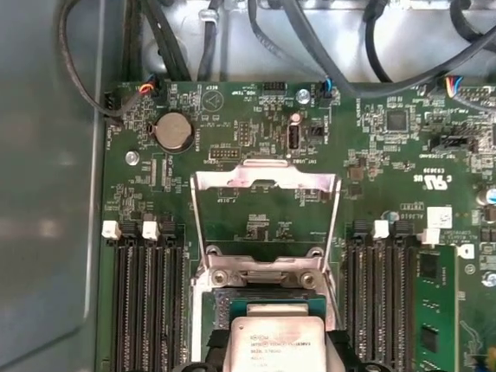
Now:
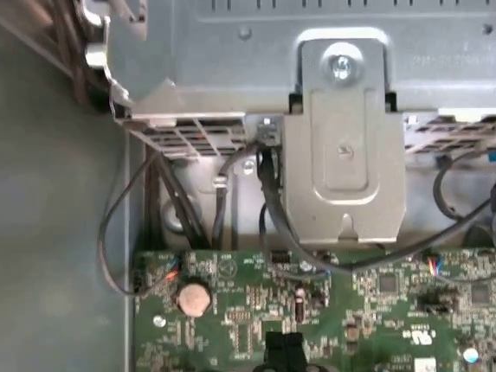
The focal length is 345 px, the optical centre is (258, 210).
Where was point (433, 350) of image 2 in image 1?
[448, 197]
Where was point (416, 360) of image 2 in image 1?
[429, 208]
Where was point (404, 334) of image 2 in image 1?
[416, 178]
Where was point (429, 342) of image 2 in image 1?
[444, 187]
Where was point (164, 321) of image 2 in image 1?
[137, 159]
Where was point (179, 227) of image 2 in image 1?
[162, 67]
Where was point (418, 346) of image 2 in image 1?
[431, 191]
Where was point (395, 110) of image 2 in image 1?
out of view
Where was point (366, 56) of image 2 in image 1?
out of view
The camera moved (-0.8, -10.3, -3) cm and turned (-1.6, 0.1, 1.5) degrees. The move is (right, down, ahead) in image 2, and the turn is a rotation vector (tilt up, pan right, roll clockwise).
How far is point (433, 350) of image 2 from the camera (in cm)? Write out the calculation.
Match in image 1: (448, 197)
Lens distortion: small
Corrected for the turn = (448, 197) rotated by (1.6, -0.1, -1.5) degrees = (447, 182)
Shift in y = 182 - 350 = -168 px
Pixels from centre = 182 - 210 = -28 px
Depth = (focal length · move down - pixels from centre · move ahead) / shift = (345 · (-10.3) - (-28) · (-3)) / (-168) = (-3553.5 - 84) / (-168) = -3637.5 / (-168) = 21.7 cm
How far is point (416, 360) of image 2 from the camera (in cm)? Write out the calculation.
Match in image 1: (429, 208)
Lens distortion: small
Corrected for the turn = (429, 208) rotated by (1.6, -0.1, -1.5) degrees = (428, 194)
Shift in y = 194 - 360 = -166 px
Pixels from centre = 194 - 210 = -16 px
Depth = (focal length · move down - pixels from centre · move ahead) / shift = (345 · (-10.3) - (-16) · (-3)) / (-166) = (-3553.5 - 48) / (-166) = -3601.5 / (-166) = 21.7 cm
